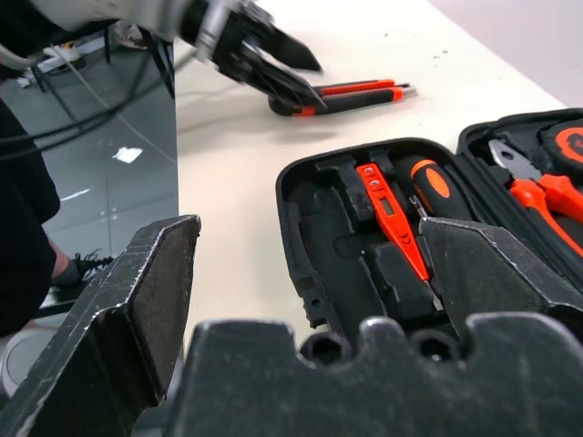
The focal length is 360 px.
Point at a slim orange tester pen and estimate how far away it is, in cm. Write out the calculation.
Pixel: (390, 214)
Edges: (391, 242), (412, 231)
Size in the image = √((412 − 391)² + (242 − 231)²) = 24 px
Physical size ≈ 1.6 cm
Depth = focal length × physical size ÷ size in the image = 360 × 1.6 ÷ 24 = 24.0 cm
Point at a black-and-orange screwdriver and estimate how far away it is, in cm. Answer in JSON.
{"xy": [435, 181], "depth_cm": 25.9}
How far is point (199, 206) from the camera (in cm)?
30.0
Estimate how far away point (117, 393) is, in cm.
6.0
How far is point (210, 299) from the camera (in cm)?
24.2
